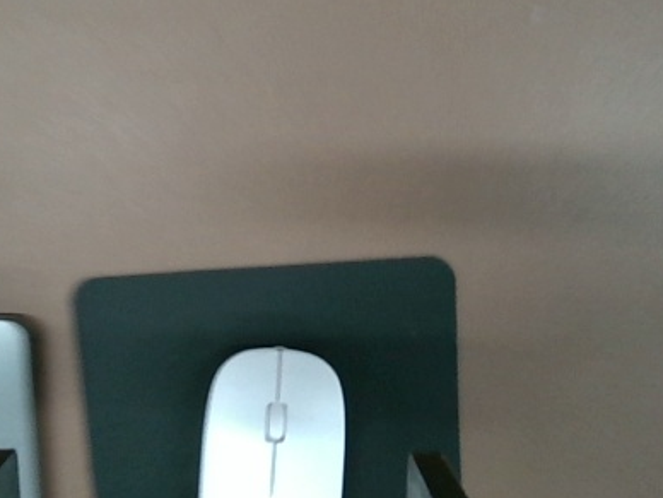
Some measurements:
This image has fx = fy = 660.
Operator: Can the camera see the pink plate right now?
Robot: No.
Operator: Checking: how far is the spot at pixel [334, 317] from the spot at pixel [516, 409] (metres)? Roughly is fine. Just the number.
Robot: 0.09
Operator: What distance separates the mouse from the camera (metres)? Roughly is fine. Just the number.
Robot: 0.27
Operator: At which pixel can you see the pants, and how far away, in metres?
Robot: Not in frame.
